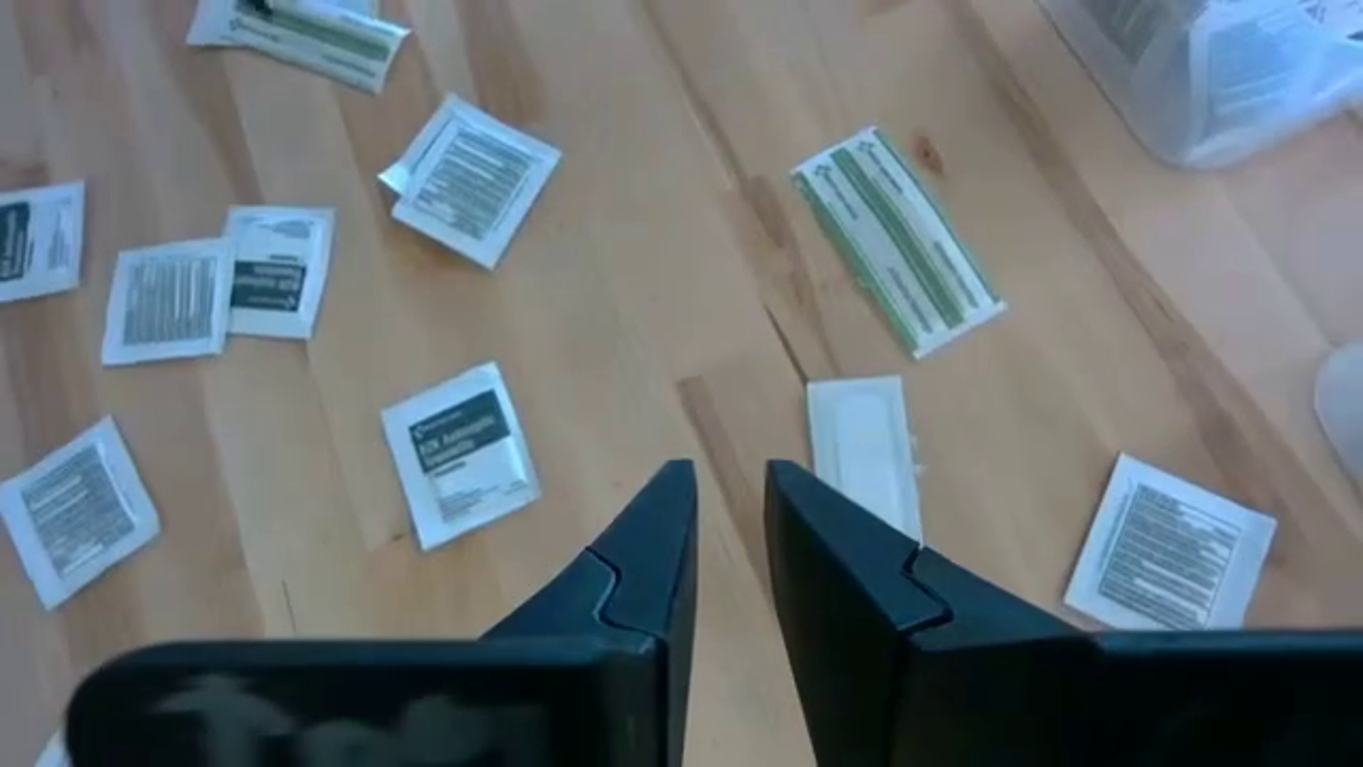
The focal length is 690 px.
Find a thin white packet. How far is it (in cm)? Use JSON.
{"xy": [77, 510], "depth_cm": 27.0}
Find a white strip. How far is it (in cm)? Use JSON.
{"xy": [859, 418], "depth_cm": 25.1}
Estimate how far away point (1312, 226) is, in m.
0.250
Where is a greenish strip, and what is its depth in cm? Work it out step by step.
Location: (906, 241)
Edges: (840, 149), (961, 322)
Apparent size = sqrt((961 - 840)^2 + (322 - 149)^2) = 211 px
Actual size: about 8.3 cm
Distance from the camera = focal length * actual size / apparent size = 690 * 8.3 / 211 = 27.1 cm
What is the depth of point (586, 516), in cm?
25.3
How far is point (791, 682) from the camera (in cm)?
23.4
